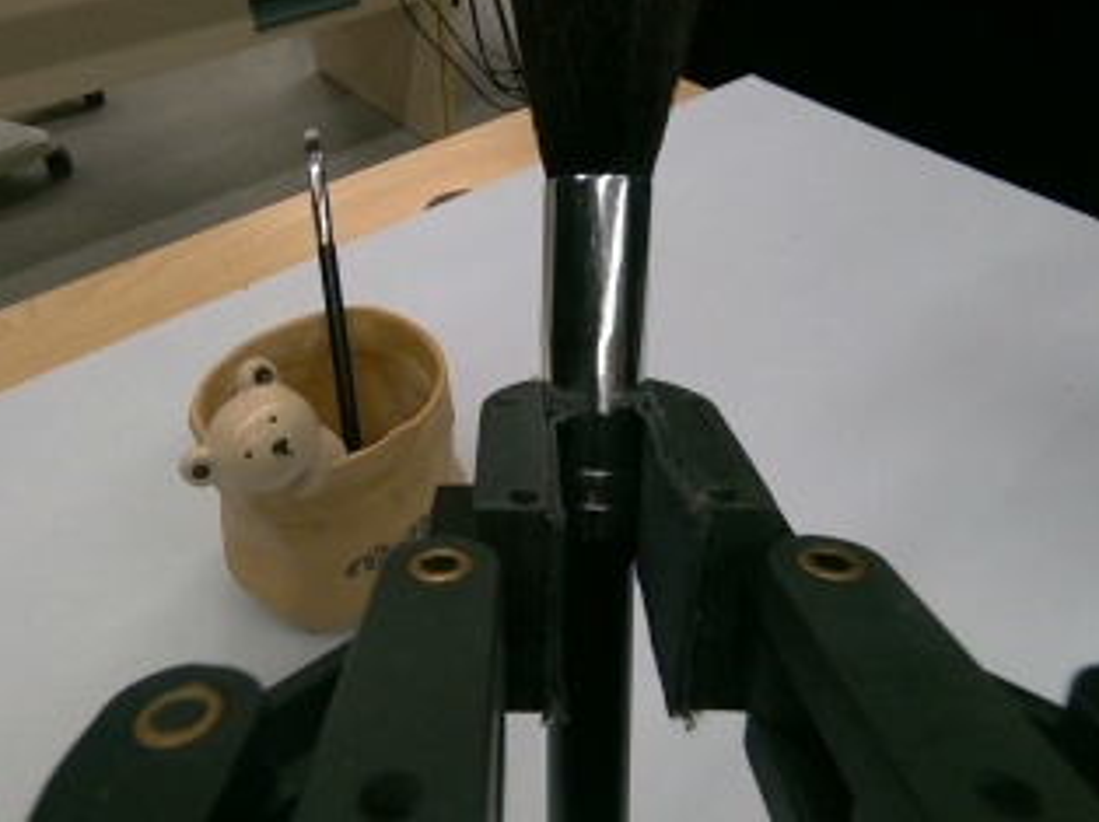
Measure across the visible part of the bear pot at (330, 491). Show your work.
Actual span ≈ 9.9 cm
Edges: (229, 568), (412, 320)
Apparent span = √((412 − 229)² + (568 − 320)²) = 308 px
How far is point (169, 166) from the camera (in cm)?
170.1
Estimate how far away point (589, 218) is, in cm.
8.1
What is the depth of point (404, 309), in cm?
37.2
